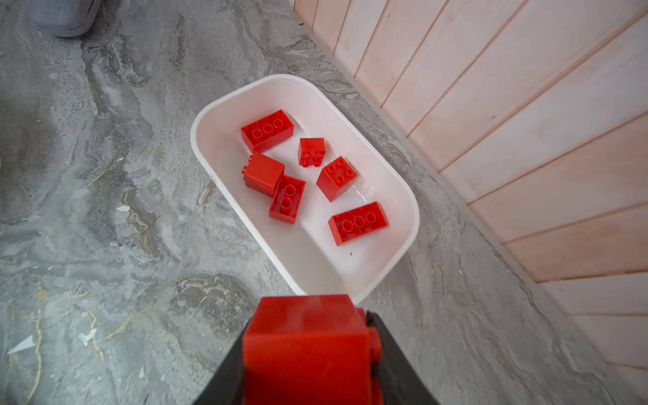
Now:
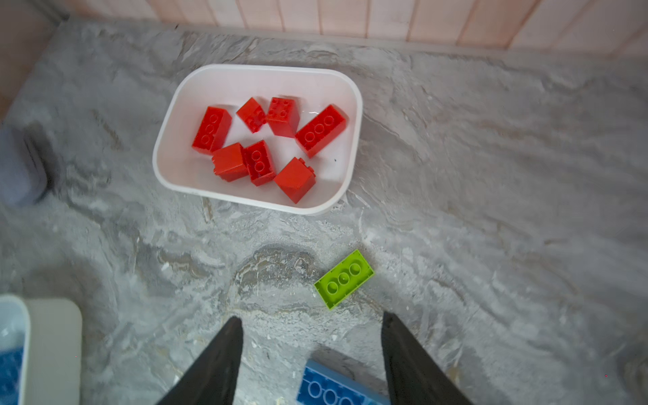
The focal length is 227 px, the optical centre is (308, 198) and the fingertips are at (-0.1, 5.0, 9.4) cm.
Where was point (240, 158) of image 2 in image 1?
[274, 180]
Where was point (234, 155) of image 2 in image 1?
[272, 172]
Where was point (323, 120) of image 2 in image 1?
[366, 213]
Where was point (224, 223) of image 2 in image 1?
[212, 219]
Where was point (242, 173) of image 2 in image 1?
[265, 191]
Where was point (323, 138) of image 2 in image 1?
[358, 234]
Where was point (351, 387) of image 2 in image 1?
out of view
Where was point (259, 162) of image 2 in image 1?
[288, 198]
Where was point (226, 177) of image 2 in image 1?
[249, 182]
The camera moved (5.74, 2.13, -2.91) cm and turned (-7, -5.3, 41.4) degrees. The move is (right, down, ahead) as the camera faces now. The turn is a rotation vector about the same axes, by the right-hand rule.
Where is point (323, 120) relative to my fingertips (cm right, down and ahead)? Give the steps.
Match in image 1: (366, 213)
Lens distortion: small
With the camera's turn undone = (366, 213) rotated by (7, 5.3, -41.4) degrees = (373, 136)
Shift in x = 373 - 323 = 50 px
Pixels from centre = 373 - 308 = 65 px
Depth = (focal length × move right - pixels from centre × move ahead) / shift = (227 × 5.74 - 65 × (-2.91)) / 50 = (1302.98 - (-189.15)) / 50 = 1492.13 / 50 = 29.8 cm
Right of the camera ≈ 1.9 cm
Down from the camera ≈ -9.6 cm
From the fingertips = (right, down, depth) - fingertips = (1.9, -9.6, 29.8) - (-0.1, 5.0, 9.4) = (2.0, -14.6, 20.4) cm
Is that point where the fingertips would close? no
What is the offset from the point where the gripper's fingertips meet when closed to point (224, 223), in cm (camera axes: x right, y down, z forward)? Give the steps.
Match in image 1: (212, 219)
Lens distortion: small
With the camera's turn undone = (212, 219) rotated by (7, 5.3, -41.4) degrees = (262, 242)
Shift in x = 262 - 224 = 38 px
Pixels from centre = 262 - 308 = -46 px
Depth = (focal length × move right - pixels from centre × move ahead) / shift = (227 × 5.74 - (-46) × (-2.91)) / 38 = (1302.98 - 133.86) / 38 = 1169.12 / 38 = 30.8 cm
Right of the camera ≈ -11.5 cm
Down from the camera ≈ 3.2 cm
From the fingertips = (right, down, depth) - fingertips = (-11.5, 3.2, 30.8) - (-0.1, 5.0, 9.4) = (-11.4, -1.8, 21.4) cm
Is that point where the fingertips would close? no
